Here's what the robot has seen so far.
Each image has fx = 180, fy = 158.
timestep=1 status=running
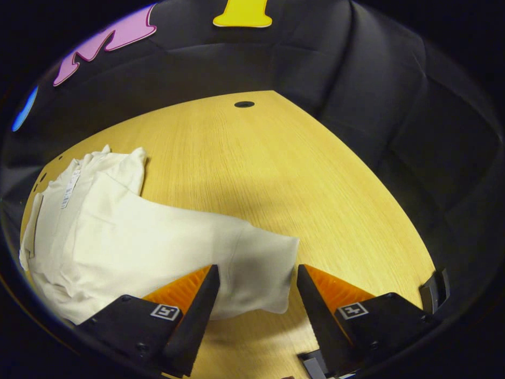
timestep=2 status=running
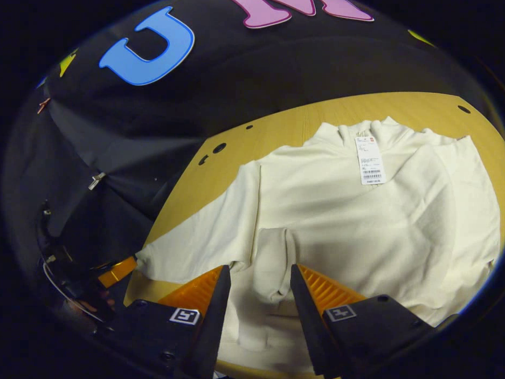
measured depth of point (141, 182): 69.6 centimetres.
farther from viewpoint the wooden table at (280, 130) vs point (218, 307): The wooden table at (280, 130).
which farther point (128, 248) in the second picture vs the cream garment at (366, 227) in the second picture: Point (128, 248) in the second picture.
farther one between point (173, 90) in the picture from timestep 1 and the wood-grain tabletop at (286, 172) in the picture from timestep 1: Point (173, 90) in the picture from timestep 1.
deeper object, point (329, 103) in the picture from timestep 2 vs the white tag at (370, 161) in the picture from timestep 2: Point (329, 103) in the picture from timestep 2.
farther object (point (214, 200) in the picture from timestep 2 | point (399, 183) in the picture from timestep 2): Point (214, 200) in the picture from timestep 2.
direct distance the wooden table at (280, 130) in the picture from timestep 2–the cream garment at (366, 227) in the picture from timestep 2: 37.1 centimetres.
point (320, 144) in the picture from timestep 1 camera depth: 28.7 centimetres.
